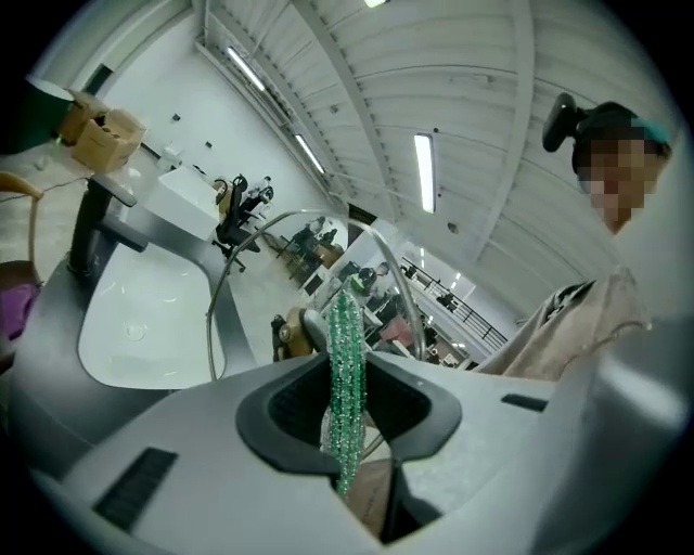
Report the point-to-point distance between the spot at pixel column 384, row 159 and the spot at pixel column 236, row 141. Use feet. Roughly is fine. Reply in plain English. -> The vector from the spot at pixel column 384, row 159 to the spot at pixel column 236, row 141 has a length of 12 ft.
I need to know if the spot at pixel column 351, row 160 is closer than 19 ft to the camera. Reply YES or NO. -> YES.
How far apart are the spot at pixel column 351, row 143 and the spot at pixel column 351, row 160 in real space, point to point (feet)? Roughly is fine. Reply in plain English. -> The real-world distance between the spot at pixel column 351, row 143 and the spot at pixel column 351, row 160 is approximately 2 ft.
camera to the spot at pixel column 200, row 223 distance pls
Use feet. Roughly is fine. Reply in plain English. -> In camera coordinates, the spot at pixel column 200, row 223 has a depth of 4 ft.
